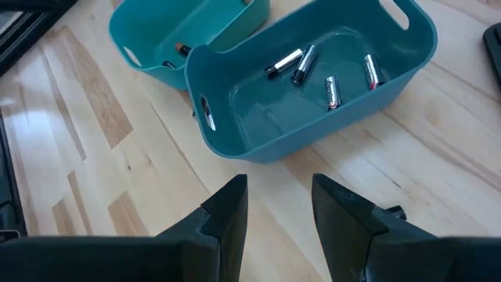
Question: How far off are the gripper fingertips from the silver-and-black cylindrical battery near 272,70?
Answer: 22.1 centimetres

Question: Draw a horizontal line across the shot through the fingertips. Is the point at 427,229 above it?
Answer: no

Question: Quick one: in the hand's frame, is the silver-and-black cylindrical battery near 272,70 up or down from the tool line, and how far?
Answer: up 3.1 centimetres

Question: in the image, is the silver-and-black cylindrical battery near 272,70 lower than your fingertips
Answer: no

